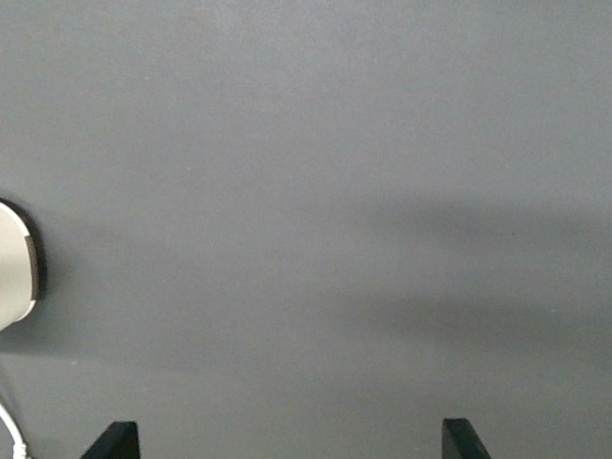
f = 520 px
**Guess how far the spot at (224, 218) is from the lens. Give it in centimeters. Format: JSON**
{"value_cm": 50.4}

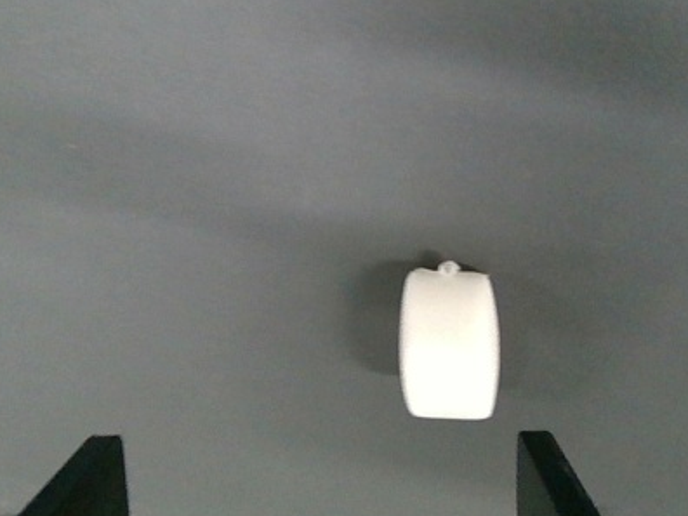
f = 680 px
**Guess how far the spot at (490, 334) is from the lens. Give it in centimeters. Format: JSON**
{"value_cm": 25.5}

